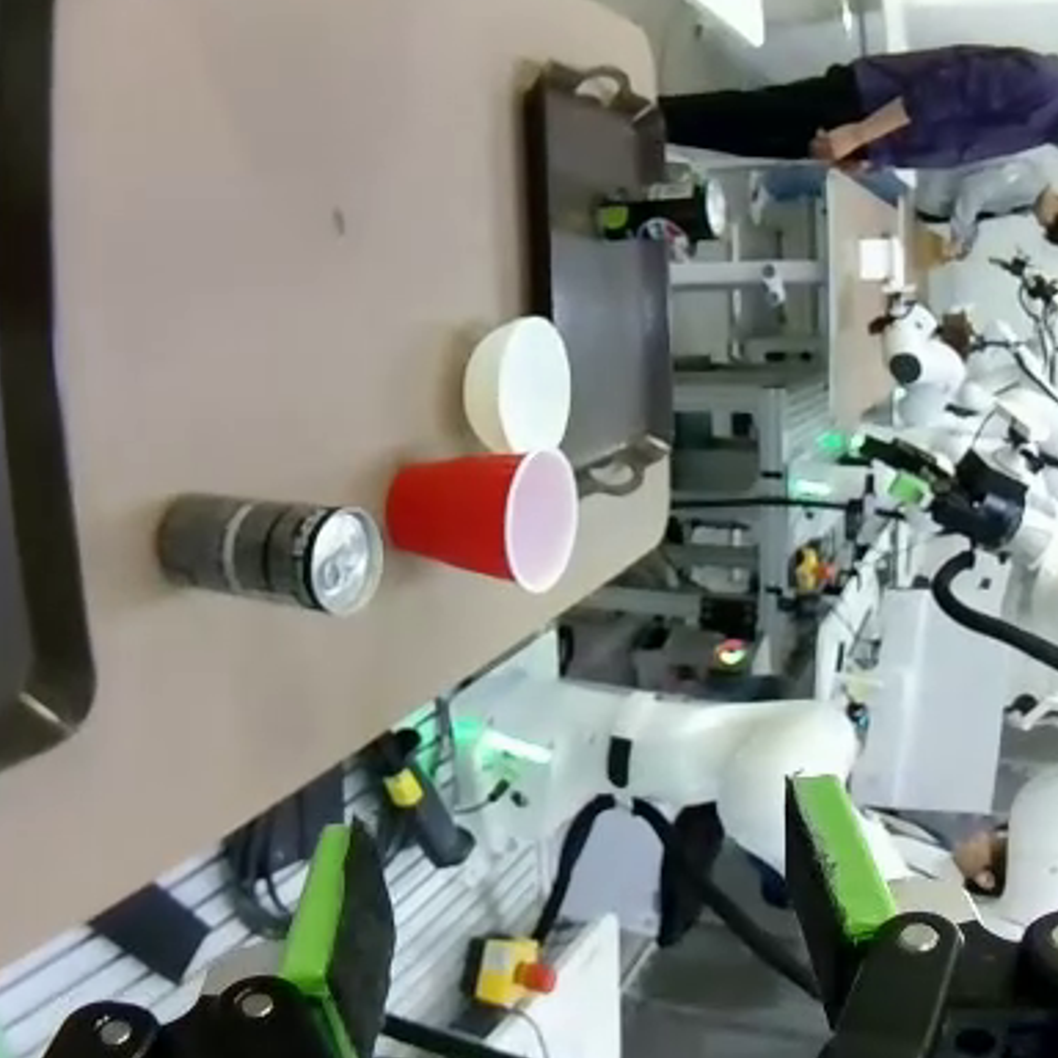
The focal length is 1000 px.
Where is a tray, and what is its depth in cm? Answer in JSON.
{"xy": [593, 136], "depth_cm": 101.6}
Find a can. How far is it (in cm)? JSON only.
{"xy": [312, 557], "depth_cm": 49.9}
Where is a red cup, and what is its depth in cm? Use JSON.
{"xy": [497, 516], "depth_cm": 70.5}
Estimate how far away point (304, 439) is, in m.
0.69
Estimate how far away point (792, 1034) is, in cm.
292.4
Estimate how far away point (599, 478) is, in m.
1.10
